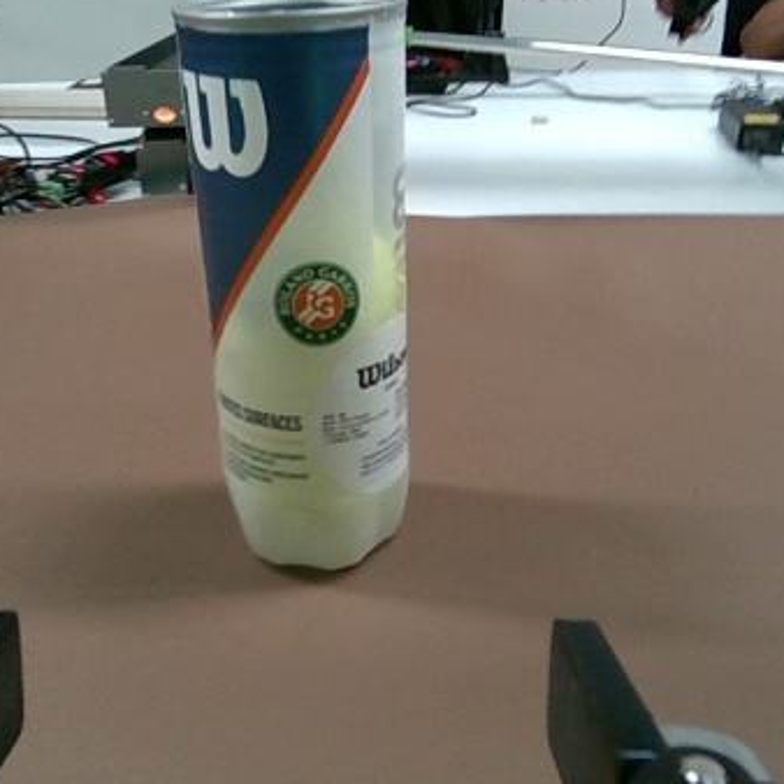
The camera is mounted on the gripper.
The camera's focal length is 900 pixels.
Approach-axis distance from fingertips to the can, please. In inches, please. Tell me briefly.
Still 5.3 inches.

